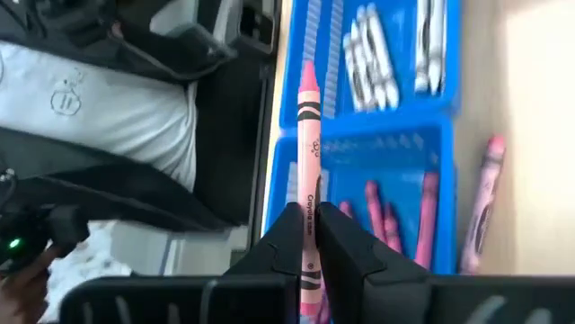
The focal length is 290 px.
The blue tray at x=446, y=135 is how far from the pink crayon at x=309, y=154 in metres? Digits only.

0.07

What's the spatial distance between the point at x=349, y=283 and the point at x=458, y=271 in metres? Digits only.

0.12

I want to know how far the point at x=349, y=283 is from the camera. Report lengths in metres. Digits only.

0.07

